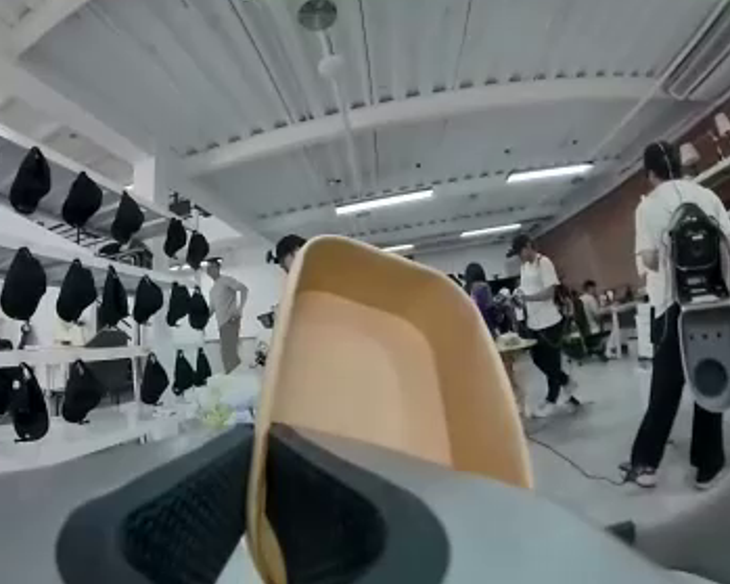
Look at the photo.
**Question:** Checking: how far is pixel [298, 76] from my camera right now?
**Answer:** Around 2.02 meters

**Question:** Distance to pixel [287, 153] exceeds distance to pixel [210, 57] by how much?
**Answer:** Around 1.43 meters

**Question:** What distance is pixel [63, 28] from the camera at?
**Answer:** Around 0.89 meters

**Question:** Determine whether pixel [498, 172] is positioned at a distance of less than 2 meters from the camera. True or false?
**Answer:** False

**Question:** What depth does the camera see pixel [78, 128] at?
**Answer:** Around 1.43 meters

**Question:** What's the camera depth reading for pixel [57, 80]?
**Answer:** Around 1.09 meters

**Question:** How far apart, point to point, are pixel [63, 28] and pixel [498, 172]?
**Answer:** Around 4.94 meters

